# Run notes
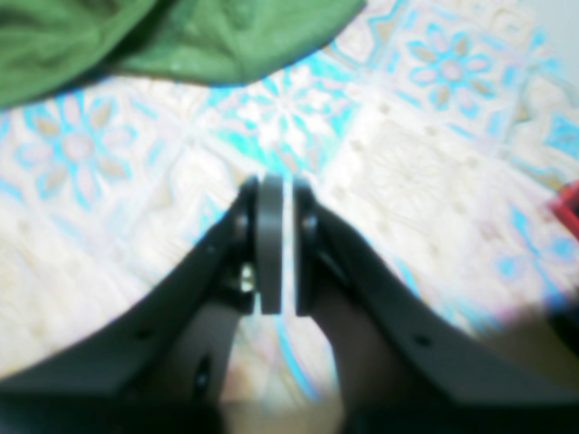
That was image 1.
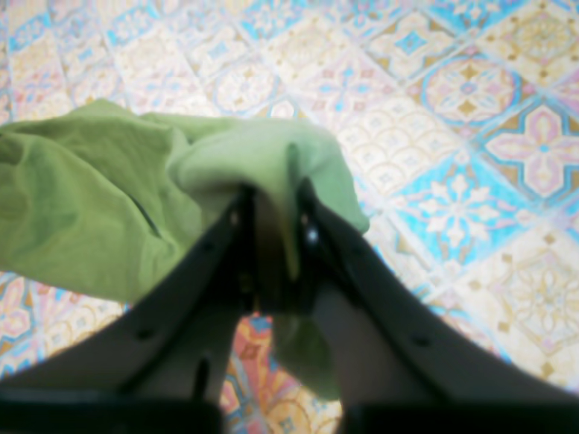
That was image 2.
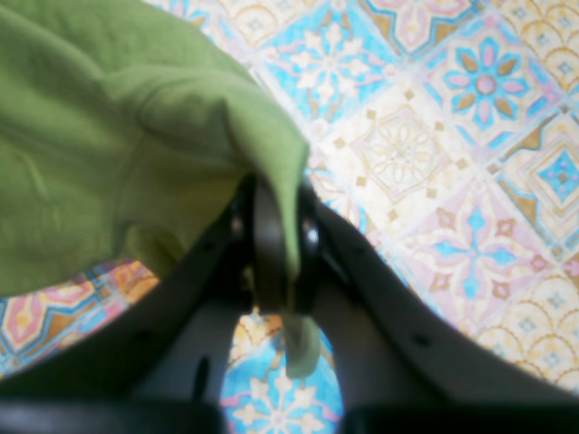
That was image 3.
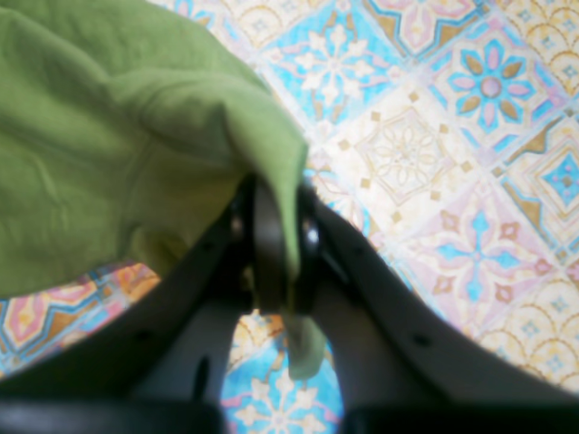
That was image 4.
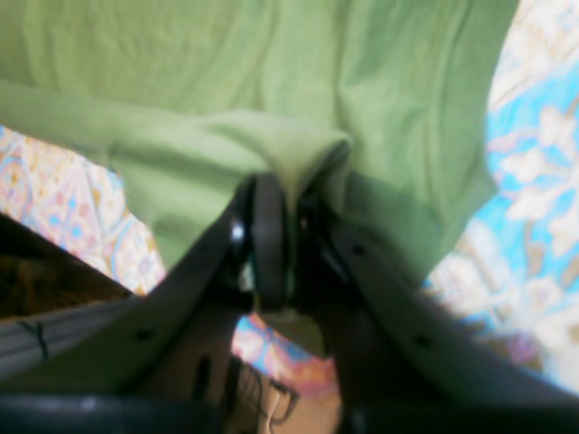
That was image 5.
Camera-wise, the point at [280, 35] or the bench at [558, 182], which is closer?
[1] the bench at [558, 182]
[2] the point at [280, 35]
1
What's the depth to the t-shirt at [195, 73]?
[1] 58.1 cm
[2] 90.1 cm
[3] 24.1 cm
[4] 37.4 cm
3
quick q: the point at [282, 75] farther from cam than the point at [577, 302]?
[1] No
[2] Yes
2
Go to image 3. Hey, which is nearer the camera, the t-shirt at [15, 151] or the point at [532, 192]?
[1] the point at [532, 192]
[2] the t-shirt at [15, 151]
2
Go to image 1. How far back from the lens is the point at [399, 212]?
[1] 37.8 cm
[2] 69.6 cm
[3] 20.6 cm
3
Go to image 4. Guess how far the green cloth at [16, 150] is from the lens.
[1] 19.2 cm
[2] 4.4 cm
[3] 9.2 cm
1
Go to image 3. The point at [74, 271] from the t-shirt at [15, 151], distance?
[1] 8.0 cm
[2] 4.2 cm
1
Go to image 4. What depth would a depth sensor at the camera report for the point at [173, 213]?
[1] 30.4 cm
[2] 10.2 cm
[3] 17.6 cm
3
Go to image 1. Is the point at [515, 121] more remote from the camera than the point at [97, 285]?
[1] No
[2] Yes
2
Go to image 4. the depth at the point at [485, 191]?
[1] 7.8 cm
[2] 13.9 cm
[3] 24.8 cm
3
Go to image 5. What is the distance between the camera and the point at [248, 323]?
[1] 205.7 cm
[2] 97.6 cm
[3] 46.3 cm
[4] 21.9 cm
4
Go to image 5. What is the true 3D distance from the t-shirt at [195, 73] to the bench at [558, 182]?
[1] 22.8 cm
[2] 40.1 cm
1
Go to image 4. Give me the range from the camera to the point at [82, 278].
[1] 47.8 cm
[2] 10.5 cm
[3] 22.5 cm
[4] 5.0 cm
3
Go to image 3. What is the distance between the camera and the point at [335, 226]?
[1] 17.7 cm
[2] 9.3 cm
2
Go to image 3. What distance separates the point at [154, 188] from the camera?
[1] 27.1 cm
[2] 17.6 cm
2
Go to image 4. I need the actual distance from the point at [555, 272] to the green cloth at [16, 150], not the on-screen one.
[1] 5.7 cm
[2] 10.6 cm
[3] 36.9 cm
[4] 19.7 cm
3
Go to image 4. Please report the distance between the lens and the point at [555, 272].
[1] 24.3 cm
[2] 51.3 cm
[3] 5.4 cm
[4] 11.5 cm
1
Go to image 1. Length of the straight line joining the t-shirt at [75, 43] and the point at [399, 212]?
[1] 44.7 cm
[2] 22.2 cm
2
